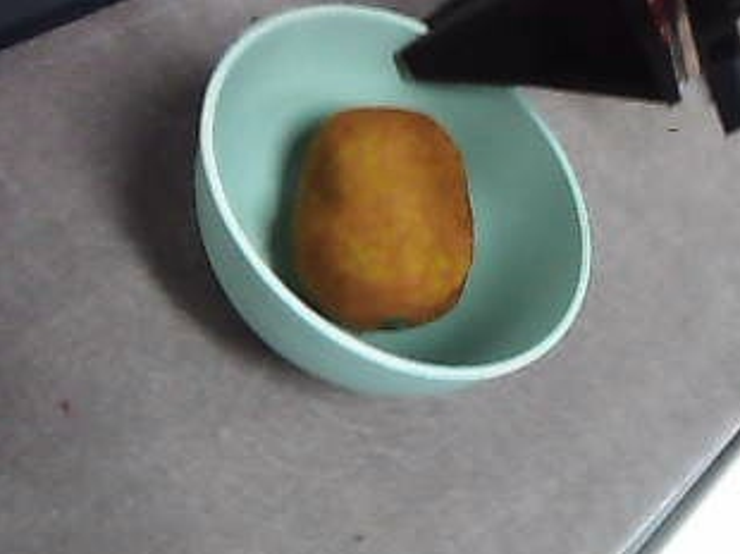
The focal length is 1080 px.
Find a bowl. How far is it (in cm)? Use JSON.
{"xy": [521, 251], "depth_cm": 35.2}
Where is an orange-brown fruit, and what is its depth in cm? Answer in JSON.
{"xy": [383, 213], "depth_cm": 31.7}
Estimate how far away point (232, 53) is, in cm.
29.3
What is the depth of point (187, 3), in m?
0.37
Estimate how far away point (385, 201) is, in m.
0.32
